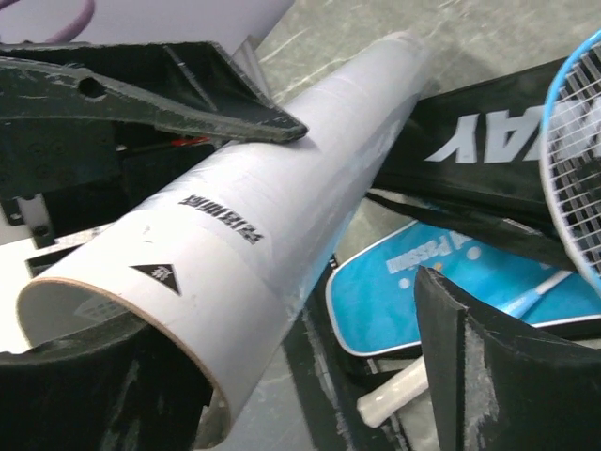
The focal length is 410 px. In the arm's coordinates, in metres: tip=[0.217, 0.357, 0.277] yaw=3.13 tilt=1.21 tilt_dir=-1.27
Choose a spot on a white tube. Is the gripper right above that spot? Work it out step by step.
White tube: at (208, 260)
Spot straight below the gripper: (325, 274)
Offset right in the image ≈ 0.007 m (measured in the arm's xy plane; from this camera angle, the point appears left of the landing spot)
Offset up in the image ≈ -0.001 m
Image right, in the arm's axes = (cos(yaw), sin(yaw)) = (cos(3.13), sin(3.13)) = (-1.000, 0.012)
Image up, in the arm's axes = (-sin(yaw), cos(yaw)) = (-0.012, -1.000)
Move = offset right × image right + offset up × image up = 0.007 × (-1.000, 0.012) + (-0.001) × (-0.012, -1.000) = (-0.007, 0.001) m
New position = tip + move = (0.217, 0.357) + (-0.007, 0.001) = (0.210, 0.358) m
Distance to move = √((-0.007)² + 0.001²) = 0.007 m
Lined up (within 0.02 m)? 0.007 < 0.02, so yes
